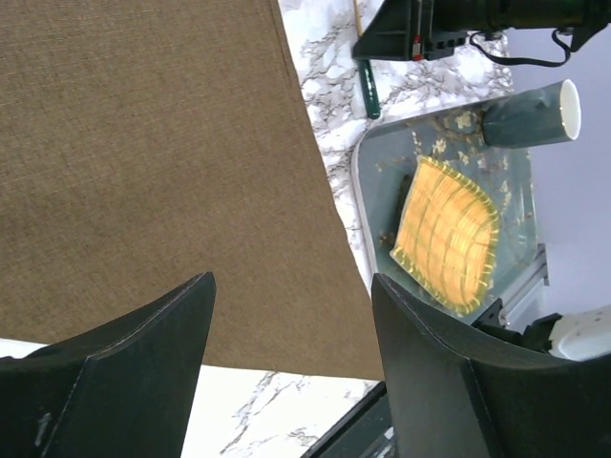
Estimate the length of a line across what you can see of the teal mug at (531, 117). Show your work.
Physical size ≈ 7.8 cm
Edges: (527, 90), (535, 145)
Apparent size = √((535 - 527)² + (145 - 90)²) = 56 px
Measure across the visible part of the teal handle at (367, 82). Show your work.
Physical size ≈ 6.3 cm
Edges: (363, 60), (374, 118)
Apparent size = √((374 - 363)² + (118 - 60)²) = 59 px
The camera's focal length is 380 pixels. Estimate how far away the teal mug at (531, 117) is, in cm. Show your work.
Distance from the camera = focal length · physical size / apparent size = 380 · 7.8 / 56 = 52.9 cm
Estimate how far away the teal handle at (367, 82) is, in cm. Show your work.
Distance from the camera = focal length · physical size / apparent size = 380 · 6.3 / 59 = 40.6 cm
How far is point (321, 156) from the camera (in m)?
0.375
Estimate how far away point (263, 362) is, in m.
0.339
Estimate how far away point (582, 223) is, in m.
0.679
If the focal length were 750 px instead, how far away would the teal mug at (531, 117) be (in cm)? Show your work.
Distance from the camera = focal length · physical size / apparent size = 750 · 7.8 / 56 = 104.5 cm
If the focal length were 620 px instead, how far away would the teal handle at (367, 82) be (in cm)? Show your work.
Distance from the camera = focal length · physical size / apparent size = 620 · 6.3 / 59 = 66.2 cm
